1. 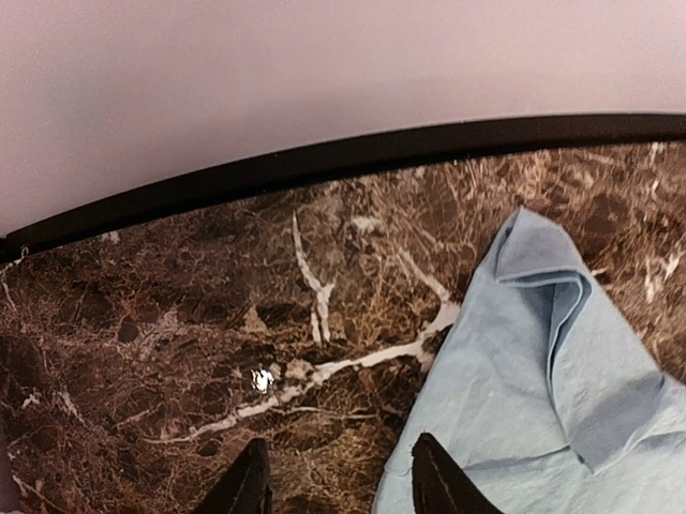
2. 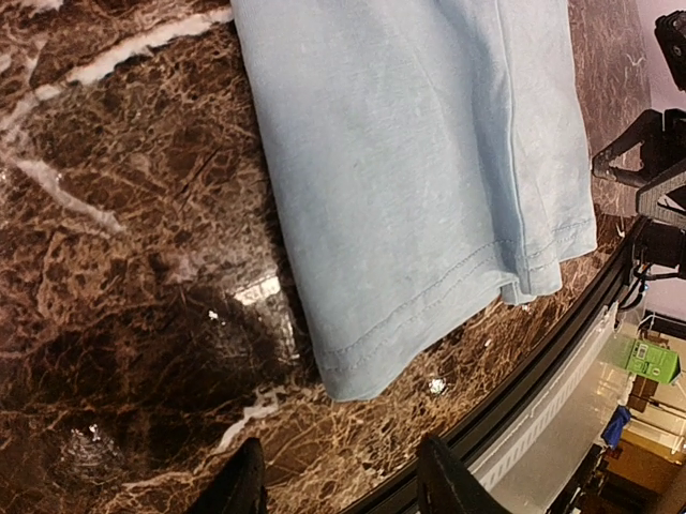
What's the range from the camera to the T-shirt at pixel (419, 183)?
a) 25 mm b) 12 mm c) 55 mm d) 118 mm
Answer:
d) 118 mm
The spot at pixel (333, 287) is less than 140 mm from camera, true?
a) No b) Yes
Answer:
b) Yes
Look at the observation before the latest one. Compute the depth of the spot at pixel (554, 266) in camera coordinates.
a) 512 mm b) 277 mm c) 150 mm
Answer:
c) 150 mm
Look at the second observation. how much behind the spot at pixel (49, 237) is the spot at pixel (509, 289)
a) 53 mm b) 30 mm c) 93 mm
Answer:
c) 93 mm
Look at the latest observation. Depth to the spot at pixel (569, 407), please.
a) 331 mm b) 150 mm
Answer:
a) 331 mm
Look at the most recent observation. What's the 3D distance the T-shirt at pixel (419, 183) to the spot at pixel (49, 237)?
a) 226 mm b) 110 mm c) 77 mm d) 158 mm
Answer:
b) 110 mm
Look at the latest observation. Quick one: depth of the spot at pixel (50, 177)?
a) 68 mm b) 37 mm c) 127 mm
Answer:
a) 68 mm
